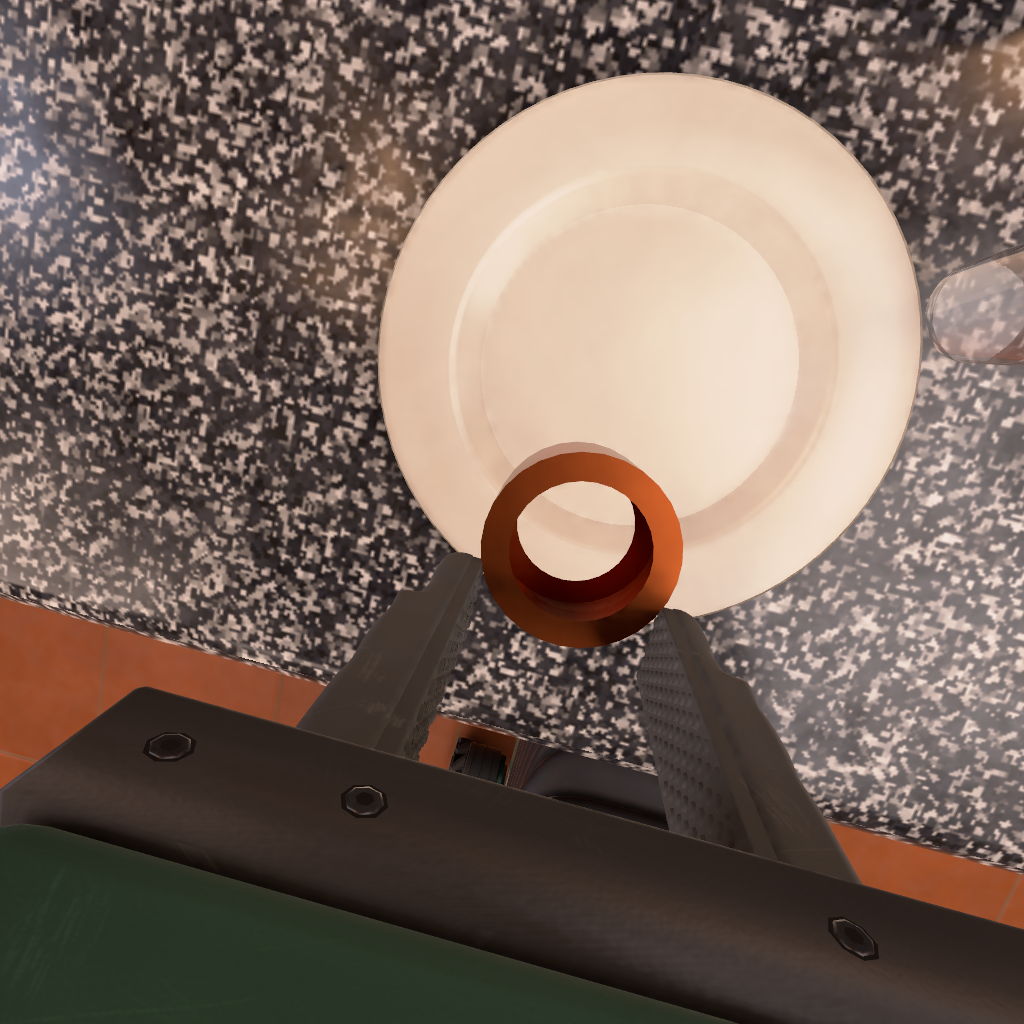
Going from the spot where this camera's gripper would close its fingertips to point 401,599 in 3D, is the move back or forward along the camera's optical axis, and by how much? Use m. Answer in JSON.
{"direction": "back", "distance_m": 0.044}

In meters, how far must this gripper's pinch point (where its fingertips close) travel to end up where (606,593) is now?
0.04

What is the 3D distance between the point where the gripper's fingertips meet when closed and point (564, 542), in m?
0.17

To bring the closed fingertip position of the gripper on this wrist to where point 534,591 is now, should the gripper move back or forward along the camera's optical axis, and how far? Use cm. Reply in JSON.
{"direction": "forward", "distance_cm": 3.6}

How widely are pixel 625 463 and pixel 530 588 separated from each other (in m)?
0.07

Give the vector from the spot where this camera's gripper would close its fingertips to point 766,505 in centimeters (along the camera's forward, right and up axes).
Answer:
(15.9, 12.4, 3.5)

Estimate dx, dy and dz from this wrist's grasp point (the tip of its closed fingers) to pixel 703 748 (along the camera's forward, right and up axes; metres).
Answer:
(-0.067, 0.021, -0.012)

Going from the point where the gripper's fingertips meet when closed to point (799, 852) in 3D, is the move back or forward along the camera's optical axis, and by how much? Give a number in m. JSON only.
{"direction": "back", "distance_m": 0.094}

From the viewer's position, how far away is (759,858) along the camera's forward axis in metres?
0.07

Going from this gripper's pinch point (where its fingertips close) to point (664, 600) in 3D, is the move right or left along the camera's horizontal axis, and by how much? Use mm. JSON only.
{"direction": "right", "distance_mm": 28}

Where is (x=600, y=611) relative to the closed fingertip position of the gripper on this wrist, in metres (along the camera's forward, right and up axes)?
(0.024, 0.015, -0.001)

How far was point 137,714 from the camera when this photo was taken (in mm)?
68

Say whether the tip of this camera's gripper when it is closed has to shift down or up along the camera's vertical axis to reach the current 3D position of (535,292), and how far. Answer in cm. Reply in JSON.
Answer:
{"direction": "up", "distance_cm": 14.9}

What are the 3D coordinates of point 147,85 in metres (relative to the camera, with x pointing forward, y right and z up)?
(0.339, -0.197, 0.230)

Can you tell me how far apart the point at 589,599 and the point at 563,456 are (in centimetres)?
6.7

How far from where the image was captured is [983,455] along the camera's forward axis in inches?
13.37

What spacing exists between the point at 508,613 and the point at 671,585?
4.6 centimetres

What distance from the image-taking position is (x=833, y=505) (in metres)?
0.34

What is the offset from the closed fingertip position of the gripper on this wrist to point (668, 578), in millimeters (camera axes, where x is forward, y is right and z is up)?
(-8, 29, 13)

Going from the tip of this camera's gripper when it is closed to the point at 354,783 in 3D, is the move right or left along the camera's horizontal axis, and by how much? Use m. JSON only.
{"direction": "left", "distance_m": 0.031}
